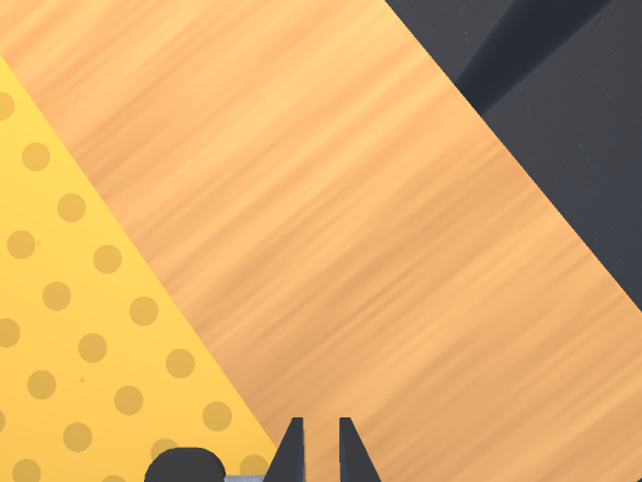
point x=83, y=25 z-depth (cm): 14
point x=405, y=183 depth value (cm): 13
point x=591, y=192 depth (from camera) (cm): 98
point x=305, y=217 depth (cm): 13
point x=31, y=315 depth value (cm): 13
range to point x=341, y=233 (cm): 13
